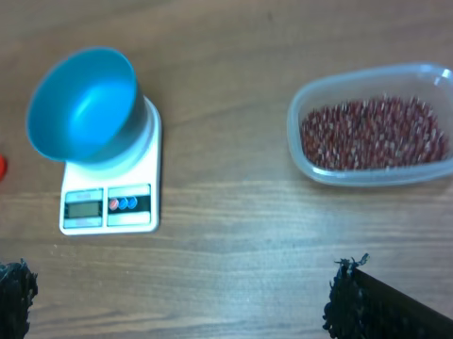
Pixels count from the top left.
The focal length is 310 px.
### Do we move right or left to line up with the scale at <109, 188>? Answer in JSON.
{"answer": "left"}

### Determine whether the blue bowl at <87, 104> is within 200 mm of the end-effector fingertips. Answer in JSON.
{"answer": false}

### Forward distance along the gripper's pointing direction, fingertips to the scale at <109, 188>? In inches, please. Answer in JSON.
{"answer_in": 12.1}

